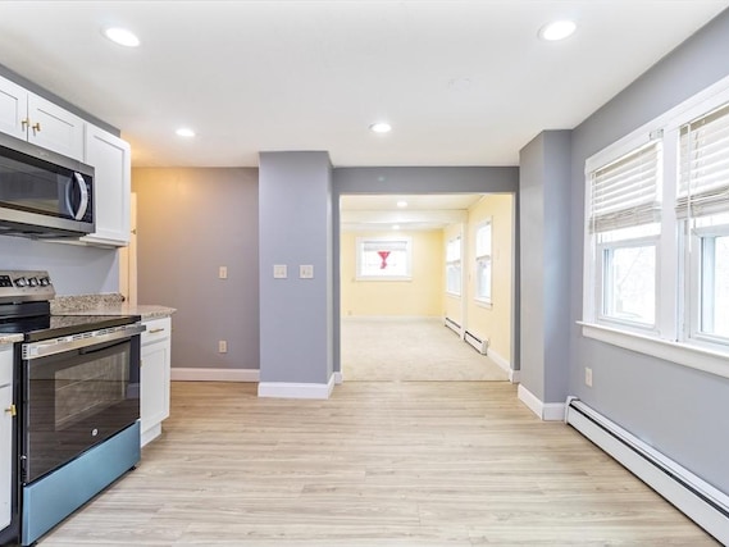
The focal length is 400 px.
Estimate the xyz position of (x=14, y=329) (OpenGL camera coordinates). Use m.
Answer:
(-1.52, -0.25, -1.79)

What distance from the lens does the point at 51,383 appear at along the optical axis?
5.88 ft

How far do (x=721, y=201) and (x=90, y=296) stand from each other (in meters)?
3.81

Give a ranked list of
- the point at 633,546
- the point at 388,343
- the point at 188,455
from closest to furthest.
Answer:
the point at 633,546 → the point at 188,455 → the point at 388,343

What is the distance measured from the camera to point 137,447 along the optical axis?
2.37 metres

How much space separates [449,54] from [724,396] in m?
2.04

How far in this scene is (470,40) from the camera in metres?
1.91

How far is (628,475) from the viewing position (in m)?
2.22

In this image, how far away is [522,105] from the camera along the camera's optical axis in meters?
2.64

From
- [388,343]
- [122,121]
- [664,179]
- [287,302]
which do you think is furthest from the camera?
[388,343]

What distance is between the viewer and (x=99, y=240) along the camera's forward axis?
2725 millimetres

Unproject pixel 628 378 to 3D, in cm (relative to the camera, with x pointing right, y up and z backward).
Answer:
(161, -64, -238)

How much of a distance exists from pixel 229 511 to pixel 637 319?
253 centimetres

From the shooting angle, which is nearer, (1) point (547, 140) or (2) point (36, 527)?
(2) point (36, 527)

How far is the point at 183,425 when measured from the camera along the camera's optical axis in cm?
304

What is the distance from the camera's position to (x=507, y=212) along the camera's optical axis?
4644 mm

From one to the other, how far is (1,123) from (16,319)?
100 cm

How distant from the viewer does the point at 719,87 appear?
1.71 metres

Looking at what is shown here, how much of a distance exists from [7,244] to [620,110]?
3749mm

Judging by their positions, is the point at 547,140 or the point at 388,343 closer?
the point at 547,140

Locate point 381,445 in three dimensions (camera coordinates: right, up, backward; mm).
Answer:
(114, -1152, -2675)

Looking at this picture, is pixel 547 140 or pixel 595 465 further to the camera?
pixel 547 140

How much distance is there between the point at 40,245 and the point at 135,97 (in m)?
1.10
